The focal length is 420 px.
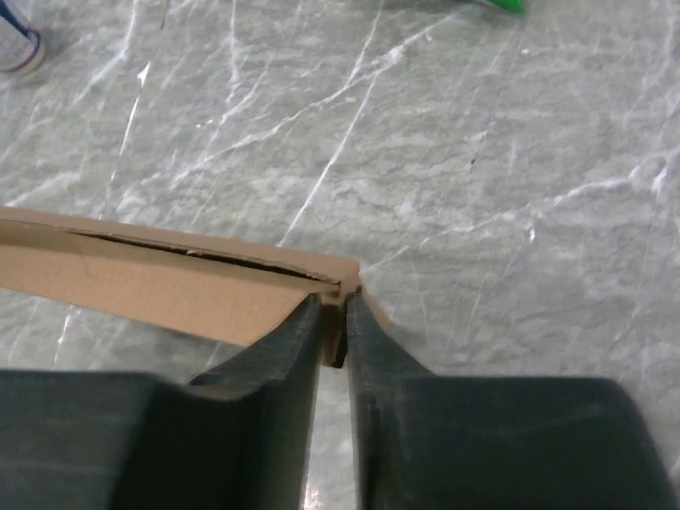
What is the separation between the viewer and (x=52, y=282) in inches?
7.29

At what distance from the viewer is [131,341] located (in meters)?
0.307

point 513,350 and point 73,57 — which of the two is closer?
point 513,350

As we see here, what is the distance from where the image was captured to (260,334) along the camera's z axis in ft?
0.505

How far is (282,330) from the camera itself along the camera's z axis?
4.29 inches

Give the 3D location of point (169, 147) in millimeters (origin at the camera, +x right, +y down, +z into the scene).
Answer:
(-152, -90, 355)

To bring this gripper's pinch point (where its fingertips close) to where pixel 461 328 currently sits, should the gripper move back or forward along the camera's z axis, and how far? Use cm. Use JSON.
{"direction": "forward", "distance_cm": 12.0}

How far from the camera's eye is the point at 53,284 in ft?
0.607

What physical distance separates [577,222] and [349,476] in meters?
0.220

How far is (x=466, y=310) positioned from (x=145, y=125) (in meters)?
0.312

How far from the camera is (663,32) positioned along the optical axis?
30.9 centimetres

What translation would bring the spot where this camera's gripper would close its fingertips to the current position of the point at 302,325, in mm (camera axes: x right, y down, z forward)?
(-7, 2, -32)

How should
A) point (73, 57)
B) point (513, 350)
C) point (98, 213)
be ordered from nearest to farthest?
point (513, 350) < point (98, 213) < point (73, 57)

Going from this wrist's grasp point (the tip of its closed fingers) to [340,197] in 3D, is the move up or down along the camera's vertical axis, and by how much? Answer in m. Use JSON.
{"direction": "up", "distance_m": 0.060}

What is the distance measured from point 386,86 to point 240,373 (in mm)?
304

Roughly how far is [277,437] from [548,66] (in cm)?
33.8

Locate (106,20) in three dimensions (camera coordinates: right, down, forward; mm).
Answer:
(-244, -235, 418)

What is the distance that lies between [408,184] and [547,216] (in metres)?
0.098

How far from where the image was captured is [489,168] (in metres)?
0.300

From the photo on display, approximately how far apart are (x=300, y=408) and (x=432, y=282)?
0.185 meters

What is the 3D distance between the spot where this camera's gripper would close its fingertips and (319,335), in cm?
1.8

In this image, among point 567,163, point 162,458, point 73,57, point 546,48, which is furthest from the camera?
point 73,57

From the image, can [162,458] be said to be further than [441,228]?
No

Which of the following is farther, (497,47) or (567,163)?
(497,47)

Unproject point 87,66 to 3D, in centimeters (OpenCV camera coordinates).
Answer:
(-25.4, -18.2, 40.3)

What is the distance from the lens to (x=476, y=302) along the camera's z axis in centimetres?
27.3

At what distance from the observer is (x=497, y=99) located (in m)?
0.315
